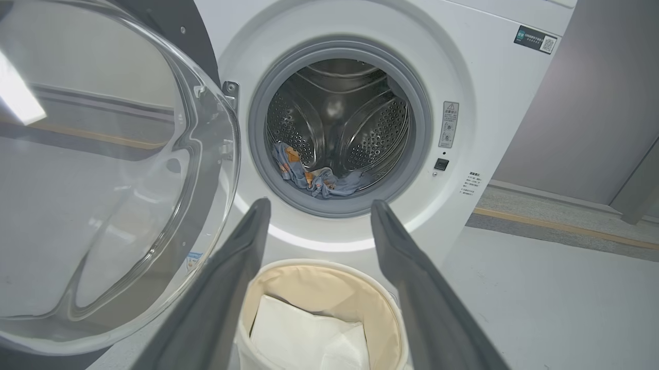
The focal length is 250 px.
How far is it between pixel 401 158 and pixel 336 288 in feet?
1.07

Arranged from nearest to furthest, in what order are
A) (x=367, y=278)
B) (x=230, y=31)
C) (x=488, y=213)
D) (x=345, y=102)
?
1. (x=230, y=31)
2. (x=367, y=278)
3. (x=345, y=102)
4. (x=488, y=213)

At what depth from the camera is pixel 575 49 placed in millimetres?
1191

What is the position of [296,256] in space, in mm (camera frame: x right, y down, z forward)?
(-71, 177, 567)

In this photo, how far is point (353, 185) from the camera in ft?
1.99

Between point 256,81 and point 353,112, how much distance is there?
420 mm

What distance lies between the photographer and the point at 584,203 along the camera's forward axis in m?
1.55

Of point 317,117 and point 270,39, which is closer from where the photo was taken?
point 270,39

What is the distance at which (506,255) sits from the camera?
1129 mm

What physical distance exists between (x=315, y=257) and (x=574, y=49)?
64.63 inches

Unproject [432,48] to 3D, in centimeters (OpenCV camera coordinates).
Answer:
(16.5, -20.7, 39.4)

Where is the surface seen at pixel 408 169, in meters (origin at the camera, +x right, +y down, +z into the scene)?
(0.156, -0.018, 0.489)

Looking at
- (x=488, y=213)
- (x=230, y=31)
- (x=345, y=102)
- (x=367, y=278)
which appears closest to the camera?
(x=230, y=31)

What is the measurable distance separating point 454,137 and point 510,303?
2.546 ft

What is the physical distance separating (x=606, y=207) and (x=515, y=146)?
0.83 meters

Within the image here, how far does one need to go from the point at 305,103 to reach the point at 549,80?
135.7 centimetres

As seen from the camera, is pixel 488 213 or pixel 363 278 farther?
pixel 488 213

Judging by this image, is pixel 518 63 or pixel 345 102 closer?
pixel 518 63

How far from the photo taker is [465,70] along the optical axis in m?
0.40

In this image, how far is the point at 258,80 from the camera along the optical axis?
1.394 feet

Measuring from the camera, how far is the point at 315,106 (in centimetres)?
77.3

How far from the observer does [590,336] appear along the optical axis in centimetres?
78.0

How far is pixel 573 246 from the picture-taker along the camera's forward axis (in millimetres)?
1300
